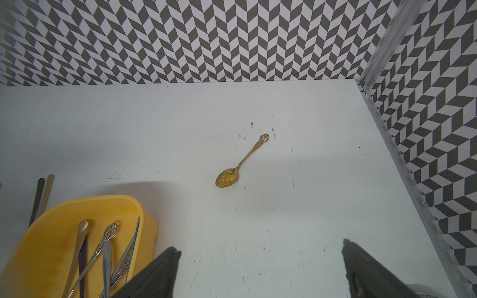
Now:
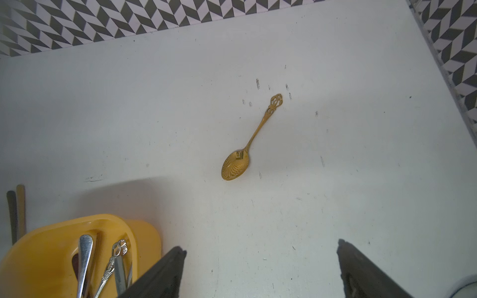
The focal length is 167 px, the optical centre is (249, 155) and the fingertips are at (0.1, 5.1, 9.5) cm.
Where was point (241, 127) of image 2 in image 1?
[235, 153]
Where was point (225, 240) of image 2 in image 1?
[210, 236]
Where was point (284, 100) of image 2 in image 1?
[269, 138]
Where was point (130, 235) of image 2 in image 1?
[141, 214]
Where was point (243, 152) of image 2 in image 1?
[235, 170]
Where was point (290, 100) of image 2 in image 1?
[274, 138]
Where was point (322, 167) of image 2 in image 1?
[293, 188]
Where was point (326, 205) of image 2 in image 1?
[293, 217]
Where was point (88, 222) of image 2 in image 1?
[107, 199]
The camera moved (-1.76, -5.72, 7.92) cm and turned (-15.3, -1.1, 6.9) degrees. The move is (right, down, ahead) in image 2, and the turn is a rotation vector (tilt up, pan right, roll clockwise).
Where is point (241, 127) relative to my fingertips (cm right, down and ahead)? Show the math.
Same point in image 1: (235, 153)
Lens distortion: small, but non-square pixels can throw off triangulation
Depth ≈ 29.0 cm
Right of the camera ≈ -1.4 cm
Down from the camera ≈ -4.5 cm
From the fingertips = (right, down, depth) - fingertips = (-1.4, -4.5, 29.0) - (0.1, 5.1, 9.5) = (-1.5, -9.6, 19.5) cm
Between the fingers? no
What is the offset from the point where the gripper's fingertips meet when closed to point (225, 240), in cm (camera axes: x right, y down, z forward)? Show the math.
Same point in image 1: (210, 236)
Lens distortion: small
With the camera's turn undone = (210, 236) rotated by (15.3, 1.1, -6.9) degrees = (223, 189)
Shift in y = 189 - 240 = -51 px
Pixels from centre = 189 - 155 = 34 px
Depth = (focal length · move down - pixels from centre · move ahead) / shift = (167 · (-5.72) - 34 · 7.92) / (-51) = (-955.24 - 269.28) / (-51) = -1224.52 / (-51) = 24.0 cm
Right of the camera ≈ -3.4 cm
Down from the camera ≈ 11.3 cm
From the fingertips = (right, down, depth) - fingertips = (-3.4, 11.3, 24.0) - (0.1, 5.1, 9.5) = (-3.5, 6.2, 14.5) cm
Between the fingers? no
